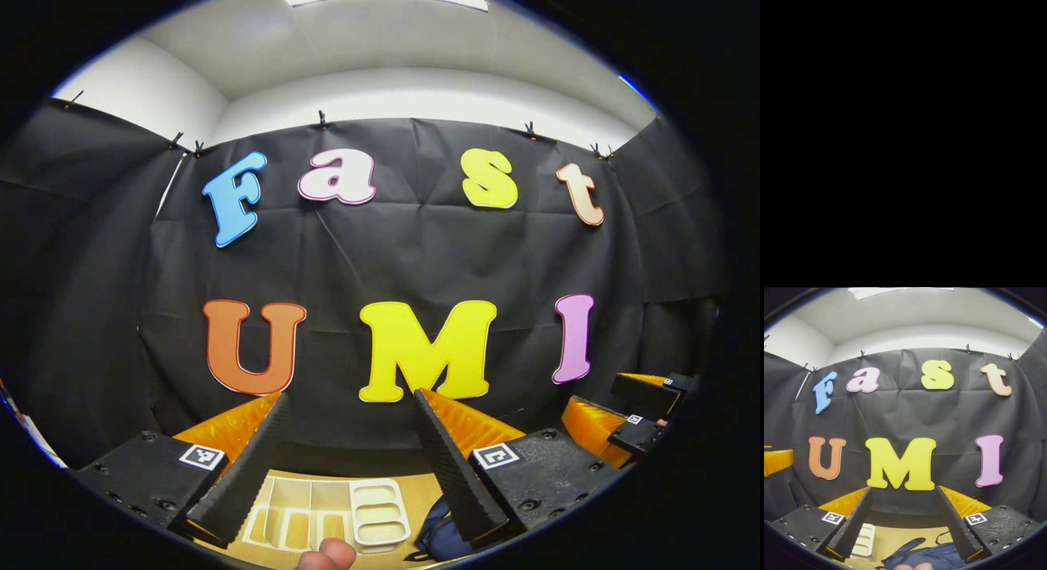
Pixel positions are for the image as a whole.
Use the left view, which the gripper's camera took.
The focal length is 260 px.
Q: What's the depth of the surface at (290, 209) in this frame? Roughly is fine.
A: roughly 607mm
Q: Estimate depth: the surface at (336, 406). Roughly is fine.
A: roughly 540mm
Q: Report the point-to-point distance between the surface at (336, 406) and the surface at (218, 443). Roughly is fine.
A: roughly 541mm
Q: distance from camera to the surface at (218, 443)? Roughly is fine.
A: roughly 68mm
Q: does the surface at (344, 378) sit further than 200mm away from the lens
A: yes
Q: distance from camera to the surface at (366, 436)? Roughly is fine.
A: roughly 530mm
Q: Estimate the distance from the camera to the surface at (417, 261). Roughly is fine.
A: roughly 582mm
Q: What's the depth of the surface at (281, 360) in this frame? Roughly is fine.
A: roughly 553mm
